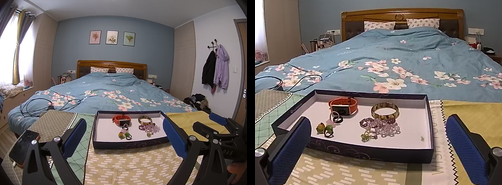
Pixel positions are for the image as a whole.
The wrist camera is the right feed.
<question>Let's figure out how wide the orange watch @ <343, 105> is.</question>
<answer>About 6.4cm, judging by the image.</answer>
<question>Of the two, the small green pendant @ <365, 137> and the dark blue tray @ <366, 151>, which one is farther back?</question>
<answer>Probably the small green pendant.</answer>
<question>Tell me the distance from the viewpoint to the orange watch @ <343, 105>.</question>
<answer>About 35.9cm.</answer>
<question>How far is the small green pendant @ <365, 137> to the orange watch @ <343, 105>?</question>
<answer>Straight line: 10.0cm.</answer>
